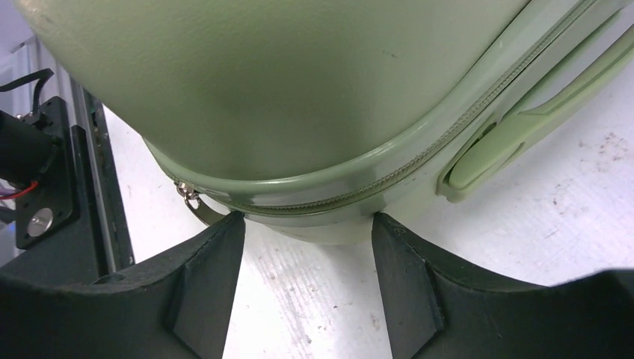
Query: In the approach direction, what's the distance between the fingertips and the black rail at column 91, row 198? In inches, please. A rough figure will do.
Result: 5
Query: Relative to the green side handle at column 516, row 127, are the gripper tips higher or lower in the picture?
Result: lower
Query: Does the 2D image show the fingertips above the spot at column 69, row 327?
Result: yes
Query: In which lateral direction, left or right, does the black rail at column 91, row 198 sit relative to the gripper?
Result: left
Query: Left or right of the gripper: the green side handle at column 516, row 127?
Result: right
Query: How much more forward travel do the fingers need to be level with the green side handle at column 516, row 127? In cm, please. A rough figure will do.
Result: 3
